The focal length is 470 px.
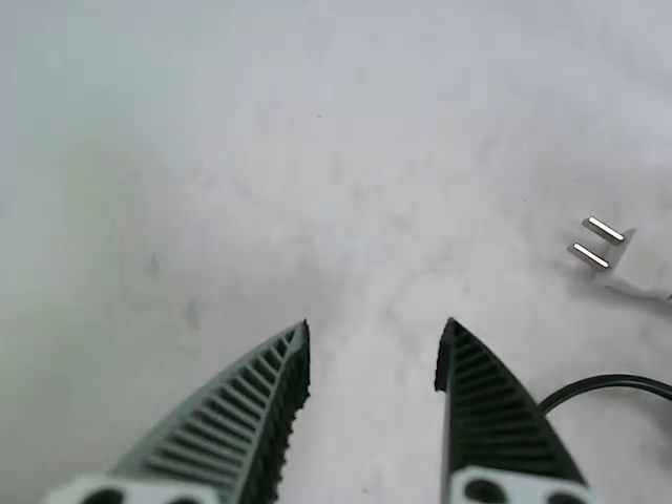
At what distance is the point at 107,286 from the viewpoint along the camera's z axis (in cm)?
19.9

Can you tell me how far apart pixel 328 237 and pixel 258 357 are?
9.3 centimetres

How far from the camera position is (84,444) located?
18.1 cm

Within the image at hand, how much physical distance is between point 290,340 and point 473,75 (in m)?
0.16

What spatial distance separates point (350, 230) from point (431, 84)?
7.8 centimetres

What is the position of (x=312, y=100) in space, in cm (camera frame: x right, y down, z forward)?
(-1.1, -7.0, 21.7)

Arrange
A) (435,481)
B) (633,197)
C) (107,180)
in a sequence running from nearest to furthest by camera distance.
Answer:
(435,481), (633,197), (107,180)

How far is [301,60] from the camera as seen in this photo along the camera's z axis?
0.732ft

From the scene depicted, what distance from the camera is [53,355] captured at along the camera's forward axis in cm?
19.2

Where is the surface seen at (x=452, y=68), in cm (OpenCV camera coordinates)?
(5.2, -8.4, 21.6)

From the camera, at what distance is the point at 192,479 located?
0.258ft

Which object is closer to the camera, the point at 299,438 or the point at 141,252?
the point at 299,438

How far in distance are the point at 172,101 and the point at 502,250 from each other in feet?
0.53

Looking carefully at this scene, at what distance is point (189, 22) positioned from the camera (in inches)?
9.23

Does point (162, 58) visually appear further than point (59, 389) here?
Yes

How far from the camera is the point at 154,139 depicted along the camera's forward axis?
0.712 ft

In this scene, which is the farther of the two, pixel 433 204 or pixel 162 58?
pixel 162 58

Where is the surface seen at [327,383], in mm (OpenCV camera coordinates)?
(-4, 50, 181)

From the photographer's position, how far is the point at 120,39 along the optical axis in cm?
23.5

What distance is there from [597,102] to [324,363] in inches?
6.34

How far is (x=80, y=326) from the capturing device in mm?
195

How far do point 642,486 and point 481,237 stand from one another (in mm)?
103

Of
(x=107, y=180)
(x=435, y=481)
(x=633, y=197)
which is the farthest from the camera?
(x=107, y=180)
